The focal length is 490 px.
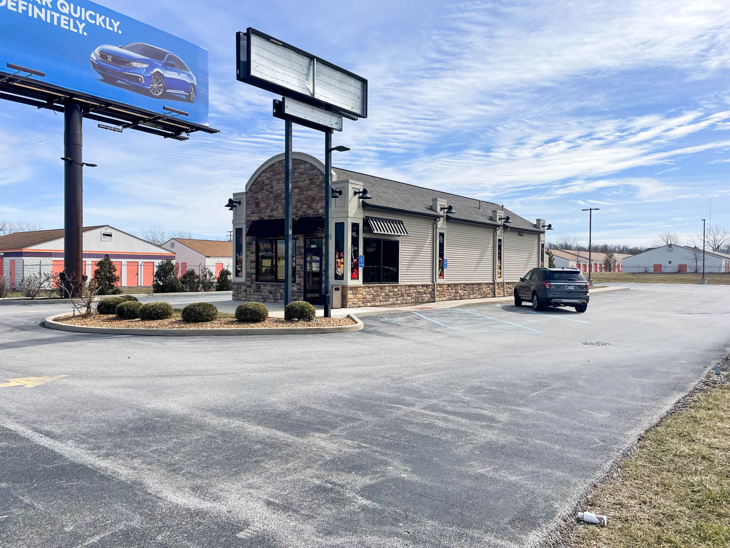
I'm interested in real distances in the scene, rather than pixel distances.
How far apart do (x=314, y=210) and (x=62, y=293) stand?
15.3 meters

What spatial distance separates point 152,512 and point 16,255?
46190 millimetres

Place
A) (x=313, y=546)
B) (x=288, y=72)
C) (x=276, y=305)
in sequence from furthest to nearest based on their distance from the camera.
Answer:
(x=276, y=305) → (x=288, y=72) → (x=313, y=546)

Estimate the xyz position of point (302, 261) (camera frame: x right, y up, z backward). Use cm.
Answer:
(-285, 59, -2264)

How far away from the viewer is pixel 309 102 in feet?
57.0

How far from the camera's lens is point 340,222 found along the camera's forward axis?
67.8 feet

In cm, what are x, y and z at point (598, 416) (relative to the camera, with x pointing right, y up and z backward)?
(293, -179, -621)

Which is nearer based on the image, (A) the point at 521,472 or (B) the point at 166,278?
(A) the point at 521,472

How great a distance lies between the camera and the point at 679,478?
4223 millimetres

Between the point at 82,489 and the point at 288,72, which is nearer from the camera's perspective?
the point at 82,489

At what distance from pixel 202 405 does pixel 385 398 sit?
2.51m

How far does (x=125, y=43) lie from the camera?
1089 inches

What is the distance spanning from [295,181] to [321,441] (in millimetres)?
18627

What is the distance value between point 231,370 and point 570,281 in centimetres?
1606

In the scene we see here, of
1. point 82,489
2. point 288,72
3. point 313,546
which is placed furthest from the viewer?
point 288,72

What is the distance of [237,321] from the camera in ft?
49.1

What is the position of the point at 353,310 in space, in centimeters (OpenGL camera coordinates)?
(-48, -147, -1997)

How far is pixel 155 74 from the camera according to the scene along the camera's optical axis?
29062 mm

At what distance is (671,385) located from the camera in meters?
7.92

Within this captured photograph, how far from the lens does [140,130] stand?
28953 millimetres

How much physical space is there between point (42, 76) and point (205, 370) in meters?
21.6

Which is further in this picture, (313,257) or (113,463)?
(313,257)

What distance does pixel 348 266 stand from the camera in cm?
2062
